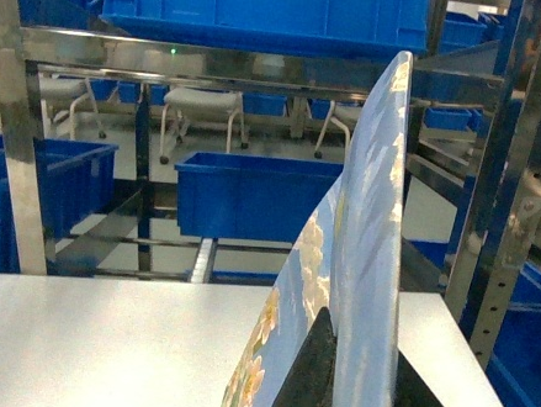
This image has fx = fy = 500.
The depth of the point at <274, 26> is 61.6 cm.
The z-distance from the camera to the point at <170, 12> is 61.1 cm.
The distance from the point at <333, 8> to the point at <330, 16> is 1.1 cm.
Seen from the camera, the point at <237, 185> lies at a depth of 114.2 cm.
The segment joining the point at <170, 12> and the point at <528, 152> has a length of 53.5 cm.
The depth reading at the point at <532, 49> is 63.9 cm.
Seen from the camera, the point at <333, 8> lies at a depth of 61.6 cm.
